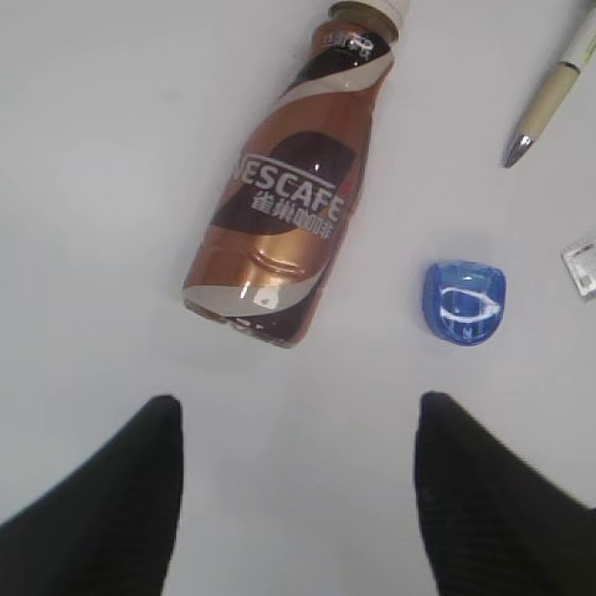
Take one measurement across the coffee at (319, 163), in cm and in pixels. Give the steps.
Real span ≈ 5.1 cm
Edge pixels: (250, 136), (363, 181)
Span in pixels = √((363 - 250)² + (181 - 136)²) = 122 px
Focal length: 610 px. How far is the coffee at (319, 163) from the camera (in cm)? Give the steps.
Depth = focal length × real span / span in pixels = 610 × 5.1 / 122 = 25.5 cm
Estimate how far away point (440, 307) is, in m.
0.292
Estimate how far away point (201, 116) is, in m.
0.294
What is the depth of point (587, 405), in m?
0.320
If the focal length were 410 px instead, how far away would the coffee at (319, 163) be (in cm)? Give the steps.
Depth = focal length × real span / span in pixels = 410 × 5.1 / 122 = 17.1 cm
